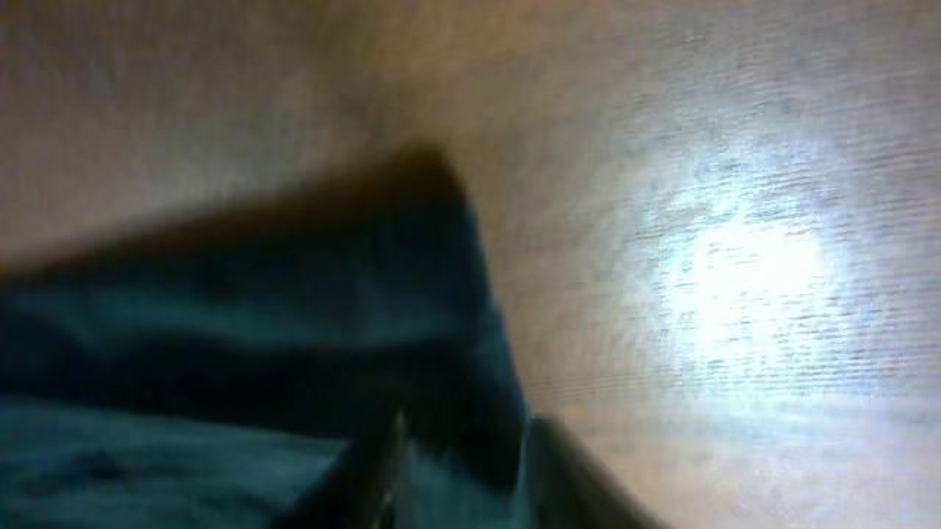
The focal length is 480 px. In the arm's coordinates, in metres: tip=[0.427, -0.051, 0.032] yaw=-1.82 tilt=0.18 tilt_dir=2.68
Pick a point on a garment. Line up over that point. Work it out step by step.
Garment: at (203, 365)
Where the gripper would land: (472, 310)
Gap right in the picture ≈ -0.069 m
Gap up in the picture ≈ -0.009 m
Picture right, in the arm's axes = (cos(yaw), sin(yaw)) = (cos(-1.82), sin(-1.82)) = (-0.247, -0.969)
Picture up, in the arm's axes = (-sin(yaw), cos(yaw)) = (0.969, -0.247)
Move = gap right × picture right + gap up × picture up = -0.069 × (-0.247, -0.969) + (-0.009) × (0.969, -0.247) = (0.008, 0.069) m
New position = tip + move = (0.427, -0.051) + (0.008, 0.069) = (0.435, 0.018) m
Length of the move = √(0.008² + 0.069²) = 0.069 m
Lined up already (within 0.02 m)? 0.069 ≥ 0.02, so no
